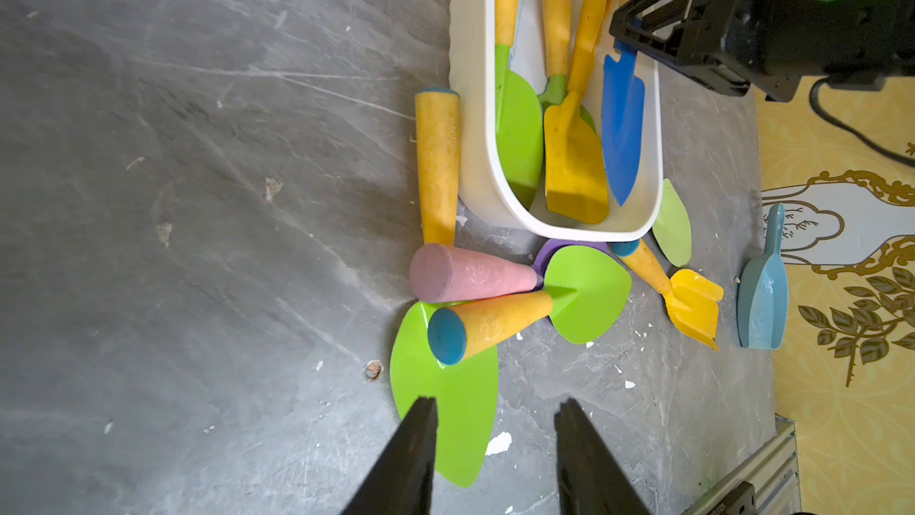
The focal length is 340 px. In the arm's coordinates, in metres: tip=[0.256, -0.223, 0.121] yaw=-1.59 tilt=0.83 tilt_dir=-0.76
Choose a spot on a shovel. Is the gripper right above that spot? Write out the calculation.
Shovel: at (692, 296)
Spot straight below the gripper: (365, 343)
Offset right in the picture: about 0.350 m
Offset up in the picture: about 0.006 m
Picture right, in the arm's axes = (cos(yaw), sin(yaw)) = (cos(-1.59), sin(-1.59)) = (-0.019, -1.000)
Picture up, in the arm's axes = (-sin(yaw), cos(yaw)) = (1.000, -0.019)
Move = offset right * picture right + offset up * picture up = 0.350 * (-0.019, -1.000) + 0.006 * (1.000, -0.019) = (-0.001, -0.350) m
New position = tip + move = (0.256, -0.223) + (-0.001, -0.350) = (0.255, -0.573) m
Distance to move = sqrt((-0.001)^2 + (-0.350)^2) = 0.350 m
Lined up (within 0.02 m)? 0.350 >= 0.02, so no
